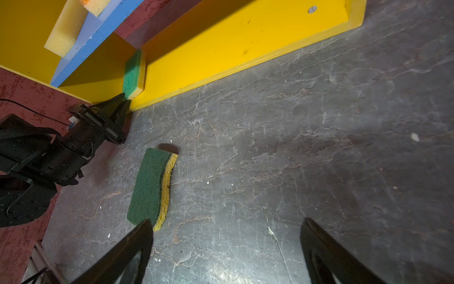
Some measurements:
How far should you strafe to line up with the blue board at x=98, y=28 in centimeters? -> left: 15.4cm
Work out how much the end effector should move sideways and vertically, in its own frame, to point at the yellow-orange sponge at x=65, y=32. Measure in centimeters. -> left: 26.7cm / up: 11.8cm
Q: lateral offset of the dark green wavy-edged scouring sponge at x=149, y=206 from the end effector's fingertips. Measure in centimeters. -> left: 11.2cm
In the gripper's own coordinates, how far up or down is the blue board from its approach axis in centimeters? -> up: 11.4cm
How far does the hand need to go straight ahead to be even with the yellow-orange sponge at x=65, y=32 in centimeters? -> 24.6cm
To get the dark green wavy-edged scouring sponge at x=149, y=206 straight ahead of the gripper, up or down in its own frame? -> down
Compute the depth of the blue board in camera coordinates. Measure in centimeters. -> 19.2cm
